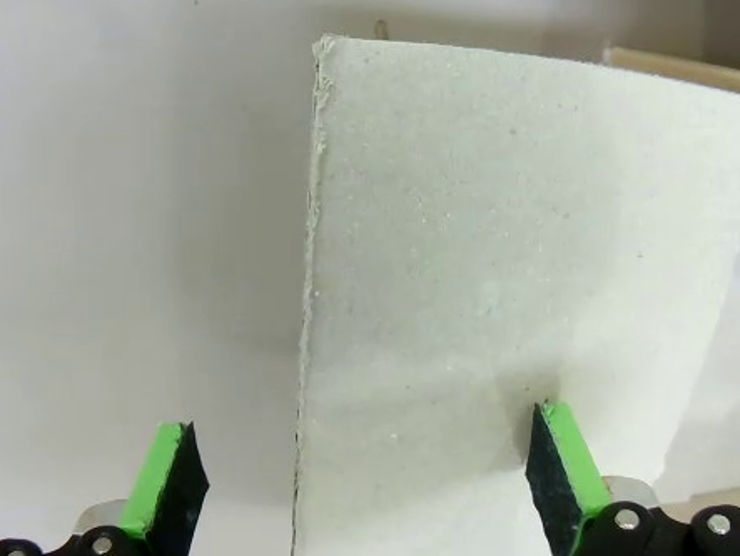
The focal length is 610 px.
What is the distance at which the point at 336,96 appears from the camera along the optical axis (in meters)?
0.102

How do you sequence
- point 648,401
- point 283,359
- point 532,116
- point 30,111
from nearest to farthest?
point 532,116, point 648,401, point 30,111, point 283,359

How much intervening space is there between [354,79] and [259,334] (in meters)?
0.183

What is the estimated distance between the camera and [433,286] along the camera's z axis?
0.398 ft

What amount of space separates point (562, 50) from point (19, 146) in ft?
0.761

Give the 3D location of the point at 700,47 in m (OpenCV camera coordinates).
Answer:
(0.149, -0.099, 0.228)

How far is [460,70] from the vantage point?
106mm

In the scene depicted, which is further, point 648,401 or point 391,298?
point 648,401

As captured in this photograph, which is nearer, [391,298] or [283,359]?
[391,298]

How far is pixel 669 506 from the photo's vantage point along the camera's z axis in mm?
331

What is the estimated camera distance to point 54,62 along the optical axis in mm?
213

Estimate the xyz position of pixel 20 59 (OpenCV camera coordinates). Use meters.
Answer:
(-0.144, -0.090, 0.210)

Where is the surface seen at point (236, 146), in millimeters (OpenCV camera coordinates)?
(-53, -53, 233)

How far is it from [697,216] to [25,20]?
0.248 m

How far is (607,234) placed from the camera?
126 millimetres

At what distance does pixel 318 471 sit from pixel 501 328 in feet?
0.175

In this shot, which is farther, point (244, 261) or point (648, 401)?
point (244, 261)

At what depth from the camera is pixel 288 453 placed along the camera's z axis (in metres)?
0.297

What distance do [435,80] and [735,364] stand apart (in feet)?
0.932

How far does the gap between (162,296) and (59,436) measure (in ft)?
0.364

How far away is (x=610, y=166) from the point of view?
0.393ft

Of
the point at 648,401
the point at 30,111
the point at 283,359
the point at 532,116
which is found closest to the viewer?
the point at 532,116

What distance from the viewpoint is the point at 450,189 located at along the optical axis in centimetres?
11.4
